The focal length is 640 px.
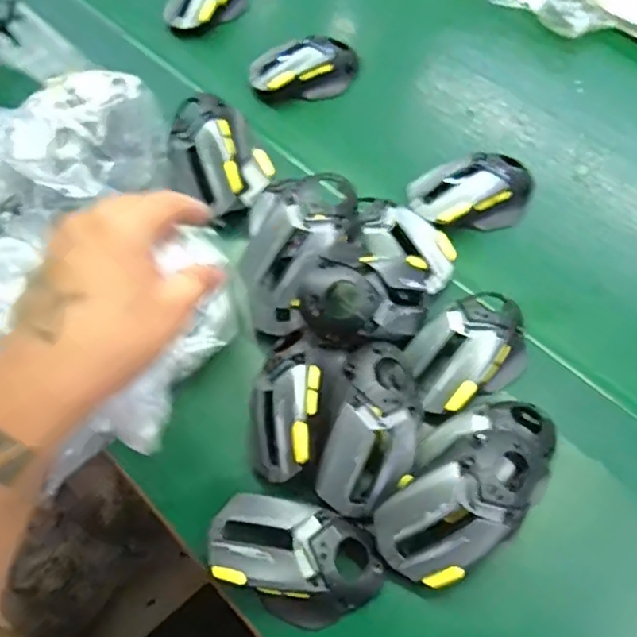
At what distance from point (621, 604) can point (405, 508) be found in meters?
0.155

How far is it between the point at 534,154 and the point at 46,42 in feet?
1.836

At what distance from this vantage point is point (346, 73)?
26.03 inches

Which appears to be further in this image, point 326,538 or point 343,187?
point 343,187

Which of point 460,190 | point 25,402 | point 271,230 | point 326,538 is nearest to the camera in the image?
point 25,402

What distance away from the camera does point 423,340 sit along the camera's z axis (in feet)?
1.604

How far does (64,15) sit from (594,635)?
0.810 meters

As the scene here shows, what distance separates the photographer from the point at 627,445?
48.2 centimetres

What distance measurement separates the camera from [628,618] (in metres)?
0.411

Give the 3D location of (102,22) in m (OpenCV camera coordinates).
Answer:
(-0.262, -0.360, 0.773)

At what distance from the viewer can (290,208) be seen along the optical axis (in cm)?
48.3

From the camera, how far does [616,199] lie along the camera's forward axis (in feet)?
1.895

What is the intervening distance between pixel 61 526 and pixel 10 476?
808mm

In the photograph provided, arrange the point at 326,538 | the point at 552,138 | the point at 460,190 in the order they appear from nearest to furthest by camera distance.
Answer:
the point at 326,538 → the point at 460,190 → the point at 552,138

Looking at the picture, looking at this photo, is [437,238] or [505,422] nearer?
[505,422]

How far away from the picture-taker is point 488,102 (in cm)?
65.1

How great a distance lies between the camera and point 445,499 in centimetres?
40.3

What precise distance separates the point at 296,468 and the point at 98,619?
2.585 feet

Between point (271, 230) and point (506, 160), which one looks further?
point (506, 160)

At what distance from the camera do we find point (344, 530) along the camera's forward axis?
0.430 metres

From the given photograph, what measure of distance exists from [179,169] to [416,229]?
0.731 ft

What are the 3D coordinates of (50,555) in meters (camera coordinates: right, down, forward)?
(-0.424, 0.375, 1.007)

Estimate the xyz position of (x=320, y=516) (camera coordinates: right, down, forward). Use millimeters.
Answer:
(1, 134, 432)
